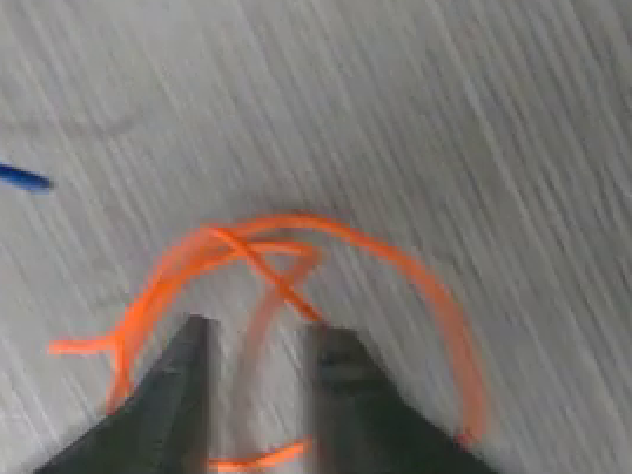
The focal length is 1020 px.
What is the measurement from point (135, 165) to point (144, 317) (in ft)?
0.106

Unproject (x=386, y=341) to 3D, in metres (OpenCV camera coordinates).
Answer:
(0.012, 0.017, 0.171)

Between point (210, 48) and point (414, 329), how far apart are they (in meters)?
0.057

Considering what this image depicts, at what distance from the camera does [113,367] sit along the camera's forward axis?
210 mm

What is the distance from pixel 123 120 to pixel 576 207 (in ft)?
0.272

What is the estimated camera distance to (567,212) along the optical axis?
145mm

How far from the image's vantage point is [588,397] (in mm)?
155

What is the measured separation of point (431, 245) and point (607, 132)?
3.4 centimetres

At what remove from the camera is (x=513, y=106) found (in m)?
0.143

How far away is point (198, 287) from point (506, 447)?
0.205ft

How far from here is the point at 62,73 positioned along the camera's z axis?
0.610 feet

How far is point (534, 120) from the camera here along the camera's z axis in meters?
0.142

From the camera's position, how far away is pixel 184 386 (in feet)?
0.363

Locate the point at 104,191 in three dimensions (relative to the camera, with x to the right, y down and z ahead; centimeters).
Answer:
(-4.0, -0.9, 19.2)

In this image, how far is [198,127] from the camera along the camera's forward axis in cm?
17.4

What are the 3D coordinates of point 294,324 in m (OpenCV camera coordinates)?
(-0.004, 0.015, 0.180)

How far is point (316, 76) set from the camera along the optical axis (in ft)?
0.517
